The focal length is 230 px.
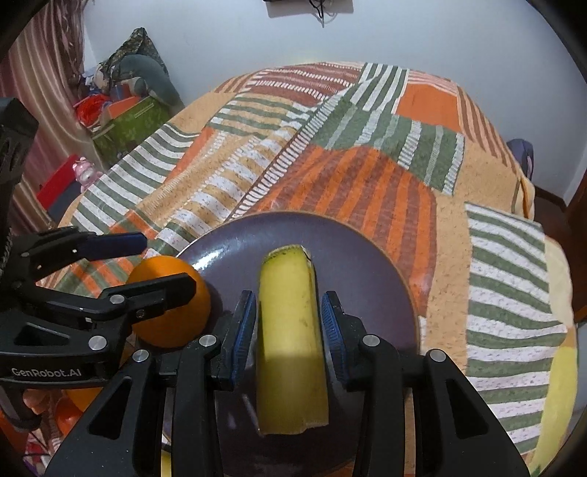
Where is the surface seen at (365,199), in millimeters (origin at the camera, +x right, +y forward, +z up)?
(74, 201, 41)

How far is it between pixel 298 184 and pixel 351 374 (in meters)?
0.180

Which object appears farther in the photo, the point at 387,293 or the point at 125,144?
the point at 125,144

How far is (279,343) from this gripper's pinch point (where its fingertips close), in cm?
3.0

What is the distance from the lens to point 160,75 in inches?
37.37

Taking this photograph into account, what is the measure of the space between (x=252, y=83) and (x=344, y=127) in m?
0.224

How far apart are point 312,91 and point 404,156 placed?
0.219m

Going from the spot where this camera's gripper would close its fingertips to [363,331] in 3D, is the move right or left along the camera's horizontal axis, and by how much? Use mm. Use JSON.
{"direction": "right", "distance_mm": 30}

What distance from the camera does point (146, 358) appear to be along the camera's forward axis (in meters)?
0.062

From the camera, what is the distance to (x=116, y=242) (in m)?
0.133

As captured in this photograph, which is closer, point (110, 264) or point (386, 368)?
point (386, 368)

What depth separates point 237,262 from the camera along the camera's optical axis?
0.171m

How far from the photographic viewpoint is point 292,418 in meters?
0.078

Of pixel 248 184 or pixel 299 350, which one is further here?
pixel 248 184

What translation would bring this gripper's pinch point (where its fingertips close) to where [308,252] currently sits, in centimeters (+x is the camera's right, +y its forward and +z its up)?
(1.2, 1.2, 3.0)

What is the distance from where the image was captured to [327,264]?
0.504 ft

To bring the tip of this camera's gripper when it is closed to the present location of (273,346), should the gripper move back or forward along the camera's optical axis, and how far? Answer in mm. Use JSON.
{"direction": "back", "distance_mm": 26}

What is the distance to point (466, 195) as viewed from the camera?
0.720 feet

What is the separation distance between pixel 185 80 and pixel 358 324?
1.589 metres

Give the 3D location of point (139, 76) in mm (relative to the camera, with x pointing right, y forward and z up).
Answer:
(-908, 884, 1031)

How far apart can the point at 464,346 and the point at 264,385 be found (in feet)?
0.413

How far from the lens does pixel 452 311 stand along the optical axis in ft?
0.399

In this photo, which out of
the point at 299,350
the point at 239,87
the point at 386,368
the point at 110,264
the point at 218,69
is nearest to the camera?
the point at 386,368

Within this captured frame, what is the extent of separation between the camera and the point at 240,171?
224 millimetres

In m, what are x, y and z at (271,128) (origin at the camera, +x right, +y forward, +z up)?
(-0.024, 0.317, 0.175)

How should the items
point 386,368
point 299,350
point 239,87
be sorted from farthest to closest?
point 239,87, point 299,350, point 386,368

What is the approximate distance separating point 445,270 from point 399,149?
15.8cm
